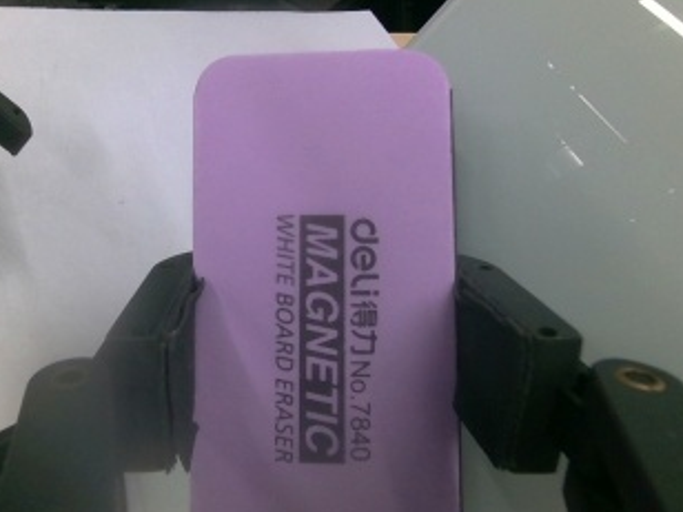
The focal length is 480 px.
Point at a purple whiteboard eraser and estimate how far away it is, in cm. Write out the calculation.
Location: (327, 446)
Endpoints: (207, 288), (451, 288)
Span in the image = 451 - 207 = 244 px
Actual span ≈ 4.4 cm
Depth = focal length · actual span / span in the image = 480 · 4.4 / 244 = 8.7 cm
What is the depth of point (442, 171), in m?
0.087
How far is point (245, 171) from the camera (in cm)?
9.1
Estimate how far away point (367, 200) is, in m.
0.088
